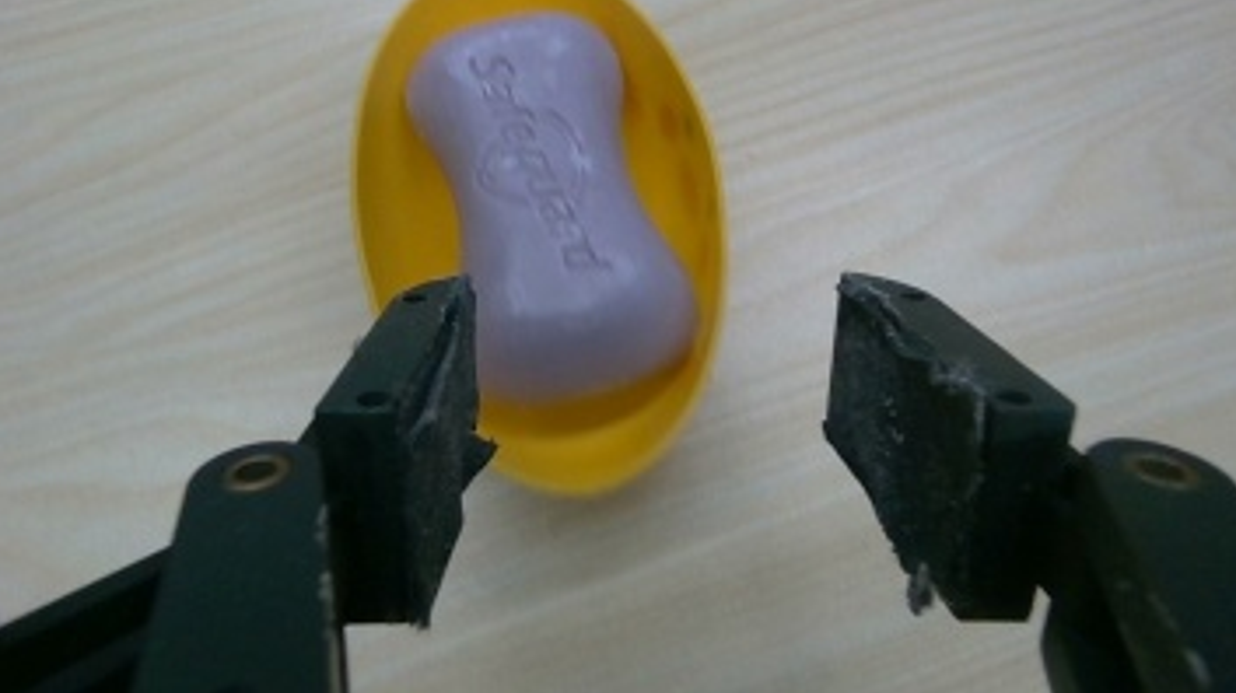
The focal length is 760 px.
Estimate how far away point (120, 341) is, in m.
0.205
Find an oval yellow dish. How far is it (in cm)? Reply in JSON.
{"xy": [582, 442], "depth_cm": 16.9}
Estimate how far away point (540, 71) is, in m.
0.176
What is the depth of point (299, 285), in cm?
21.0
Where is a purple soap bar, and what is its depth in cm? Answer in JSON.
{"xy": [586, 320], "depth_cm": 15.6}
